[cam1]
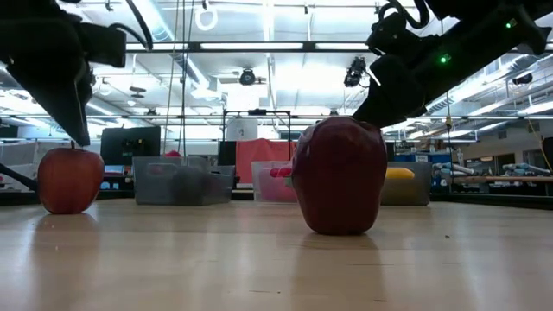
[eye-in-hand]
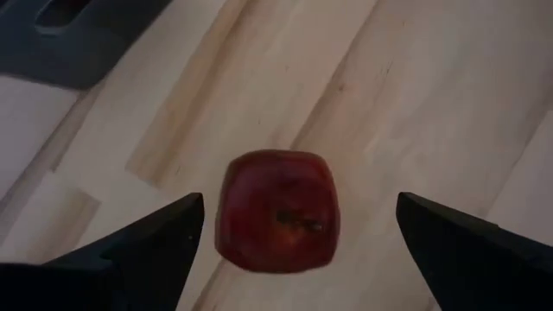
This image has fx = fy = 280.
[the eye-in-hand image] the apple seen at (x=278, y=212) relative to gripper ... 1.0 centimetres to the left, then 0.6 centimetres down, then 0.6 centimetres forward.
